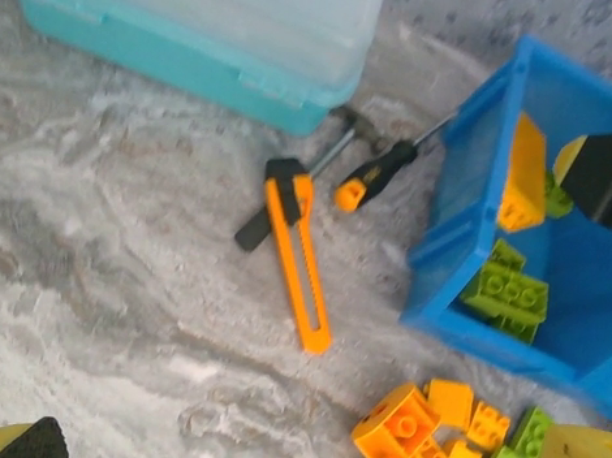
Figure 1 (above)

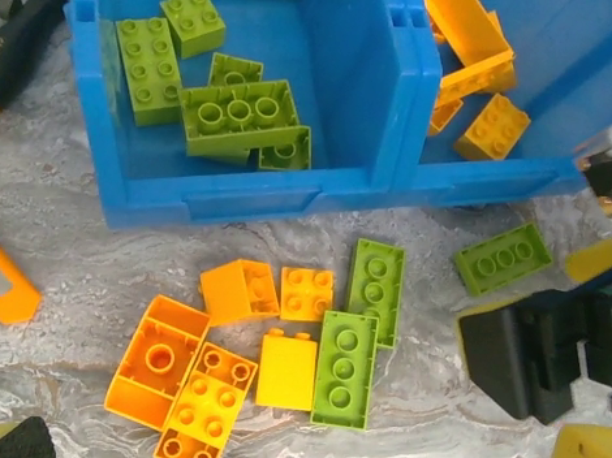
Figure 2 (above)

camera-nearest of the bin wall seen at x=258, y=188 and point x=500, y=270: The bin wall seen at x=258, y=188
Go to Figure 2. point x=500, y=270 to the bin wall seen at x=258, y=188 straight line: 177 mm
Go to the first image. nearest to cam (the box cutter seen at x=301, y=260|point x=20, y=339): Point x=20, y=339
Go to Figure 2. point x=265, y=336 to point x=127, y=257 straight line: 93 mm
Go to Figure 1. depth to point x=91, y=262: 363 mm
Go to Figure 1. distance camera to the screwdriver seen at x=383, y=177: 440 mm
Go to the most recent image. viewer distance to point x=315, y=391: 279 mm
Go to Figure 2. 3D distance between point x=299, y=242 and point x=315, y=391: 93 mm
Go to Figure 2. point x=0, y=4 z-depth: 313 mm
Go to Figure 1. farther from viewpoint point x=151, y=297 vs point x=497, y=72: Point x=497, y=72
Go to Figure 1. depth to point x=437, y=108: 518 mm
